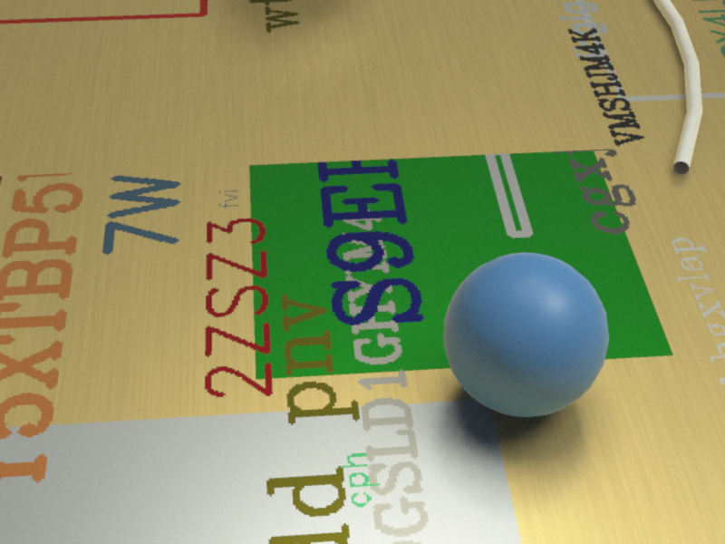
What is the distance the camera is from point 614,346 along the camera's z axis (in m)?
0.34

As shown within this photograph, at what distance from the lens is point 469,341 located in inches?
11.75

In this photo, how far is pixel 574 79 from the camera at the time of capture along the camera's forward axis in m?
0.44

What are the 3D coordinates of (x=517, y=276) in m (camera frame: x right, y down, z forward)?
(0.039, 0.001, 0.298)

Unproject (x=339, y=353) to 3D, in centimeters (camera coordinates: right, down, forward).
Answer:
(-0.7, 2.3, 33.7)

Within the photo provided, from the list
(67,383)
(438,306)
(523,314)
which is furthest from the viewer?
(438,306)

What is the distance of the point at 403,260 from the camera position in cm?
36.6

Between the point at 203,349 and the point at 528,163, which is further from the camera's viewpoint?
the point at 528,163

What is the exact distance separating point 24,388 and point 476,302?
0.13 m

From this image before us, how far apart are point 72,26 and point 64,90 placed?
0.147 ft

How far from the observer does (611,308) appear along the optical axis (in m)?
0.35

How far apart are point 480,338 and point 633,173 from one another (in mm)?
131

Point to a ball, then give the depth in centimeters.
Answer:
(526, 335), 29.1 centimeters

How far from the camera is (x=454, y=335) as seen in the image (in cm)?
30.4

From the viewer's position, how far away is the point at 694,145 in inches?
16.01

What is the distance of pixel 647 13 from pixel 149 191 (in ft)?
0.72

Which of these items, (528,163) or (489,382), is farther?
(528,163)

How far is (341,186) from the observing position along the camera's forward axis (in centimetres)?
39.3
